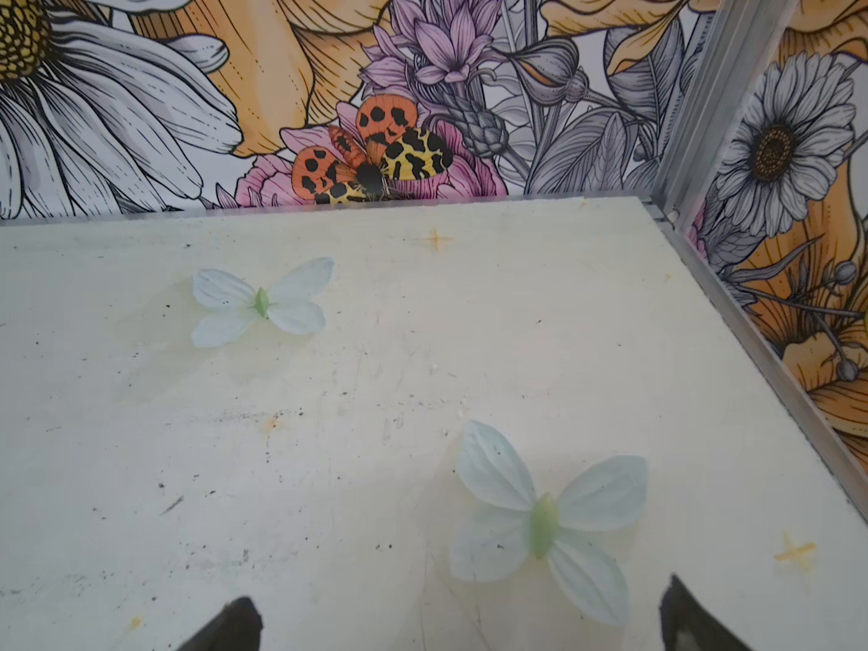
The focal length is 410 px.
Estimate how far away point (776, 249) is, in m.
0.34
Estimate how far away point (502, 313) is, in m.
0.30
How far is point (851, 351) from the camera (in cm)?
28.4
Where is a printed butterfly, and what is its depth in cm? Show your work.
Pixel: (401, 150)
Opposite edges: (313, 200), (417, 127)
Size in the image = √((417 - 313)² + (200 - 127)²) = 127 px
True size ≈ 12.2 cm
Distance from the camera = focal length · true size / size in the image = 410 · 12.2 / 127 = 39.4 cm
